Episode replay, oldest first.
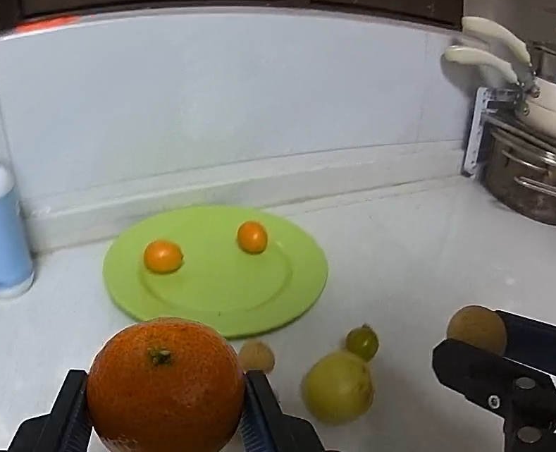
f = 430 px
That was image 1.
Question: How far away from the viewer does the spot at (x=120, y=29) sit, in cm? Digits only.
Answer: 39.3

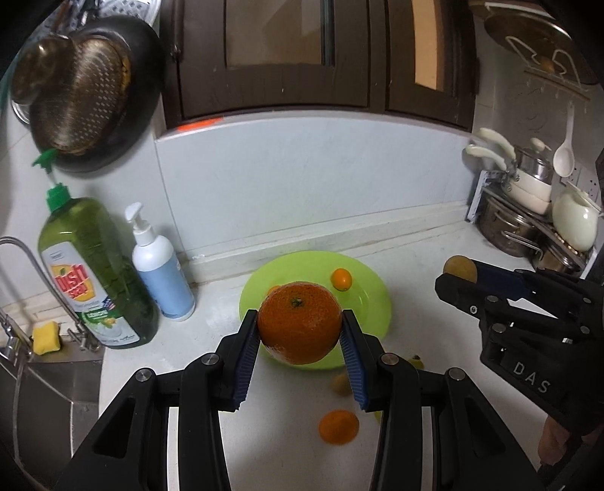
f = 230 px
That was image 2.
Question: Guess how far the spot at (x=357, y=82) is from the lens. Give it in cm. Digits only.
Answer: 33.2

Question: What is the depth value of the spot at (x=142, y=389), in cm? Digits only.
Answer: 5.2

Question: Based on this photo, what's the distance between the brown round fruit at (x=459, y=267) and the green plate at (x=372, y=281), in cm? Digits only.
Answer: 23.3

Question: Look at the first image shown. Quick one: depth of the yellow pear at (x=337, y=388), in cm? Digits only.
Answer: 26.8

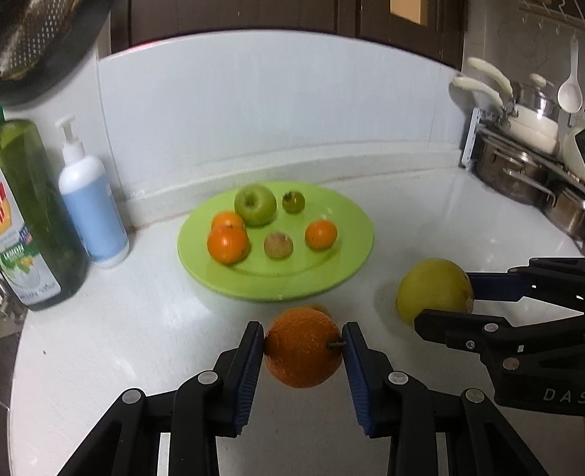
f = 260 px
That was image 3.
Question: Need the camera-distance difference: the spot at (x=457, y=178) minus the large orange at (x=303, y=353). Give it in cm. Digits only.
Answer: 39.0

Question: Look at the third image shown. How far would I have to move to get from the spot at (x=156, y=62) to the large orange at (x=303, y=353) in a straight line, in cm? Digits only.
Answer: 34.9

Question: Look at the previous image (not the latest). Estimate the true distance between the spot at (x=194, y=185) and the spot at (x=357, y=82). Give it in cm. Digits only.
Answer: 34.1

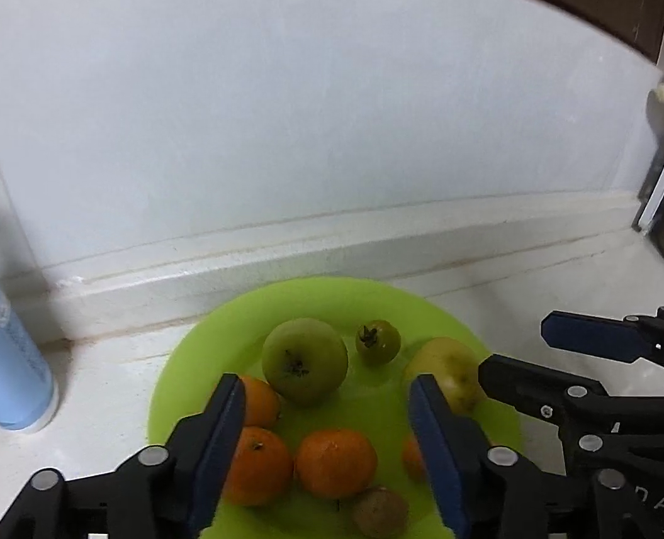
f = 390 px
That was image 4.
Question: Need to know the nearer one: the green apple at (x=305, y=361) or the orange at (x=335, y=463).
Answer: orange

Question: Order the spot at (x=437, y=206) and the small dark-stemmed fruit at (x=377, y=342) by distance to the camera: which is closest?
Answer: small dark-stemmed fruit at (x=377, y=342)

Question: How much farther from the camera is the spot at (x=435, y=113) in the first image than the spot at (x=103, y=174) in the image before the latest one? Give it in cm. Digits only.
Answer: 45.4

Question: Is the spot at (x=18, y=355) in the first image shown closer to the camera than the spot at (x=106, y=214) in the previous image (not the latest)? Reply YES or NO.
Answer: NO

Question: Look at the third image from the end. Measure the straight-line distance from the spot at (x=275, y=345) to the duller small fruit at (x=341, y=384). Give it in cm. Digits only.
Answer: 17.7

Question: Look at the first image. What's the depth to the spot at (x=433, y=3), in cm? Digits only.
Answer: 66.6

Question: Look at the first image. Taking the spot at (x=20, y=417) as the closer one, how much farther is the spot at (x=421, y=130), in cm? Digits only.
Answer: 43.3

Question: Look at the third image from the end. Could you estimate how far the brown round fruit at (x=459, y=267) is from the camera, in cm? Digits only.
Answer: 12.4

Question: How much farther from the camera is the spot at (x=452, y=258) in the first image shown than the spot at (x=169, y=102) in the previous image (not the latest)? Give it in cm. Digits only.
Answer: 22.6

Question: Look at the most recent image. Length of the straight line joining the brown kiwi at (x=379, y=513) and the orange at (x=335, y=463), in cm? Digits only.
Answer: 3.4

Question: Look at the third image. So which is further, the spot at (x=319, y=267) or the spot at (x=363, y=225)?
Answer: spot at (x=363, y=225)

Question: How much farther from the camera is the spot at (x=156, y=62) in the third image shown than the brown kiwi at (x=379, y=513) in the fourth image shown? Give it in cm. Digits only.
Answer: 8.5

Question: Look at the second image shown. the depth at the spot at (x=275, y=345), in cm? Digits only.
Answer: 9.4

